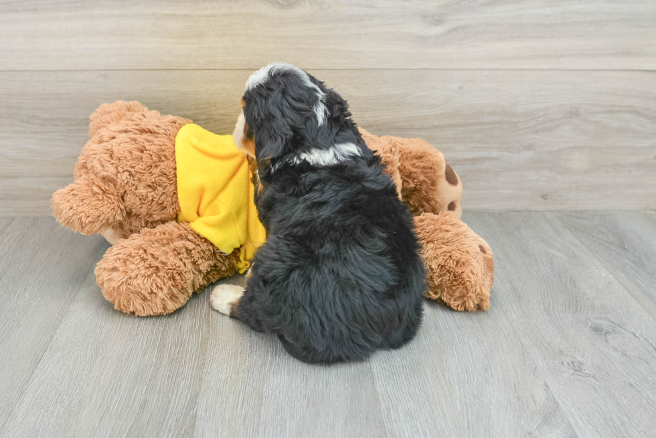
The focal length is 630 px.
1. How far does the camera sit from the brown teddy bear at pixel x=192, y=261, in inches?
around 26.3in
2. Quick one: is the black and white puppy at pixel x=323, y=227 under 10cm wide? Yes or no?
no
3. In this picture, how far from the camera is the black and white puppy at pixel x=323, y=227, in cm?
around 57.6cm
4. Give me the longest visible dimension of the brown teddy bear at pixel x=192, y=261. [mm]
around 464mm
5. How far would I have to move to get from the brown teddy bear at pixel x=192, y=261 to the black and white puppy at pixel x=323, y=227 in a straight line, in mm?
around 171mm
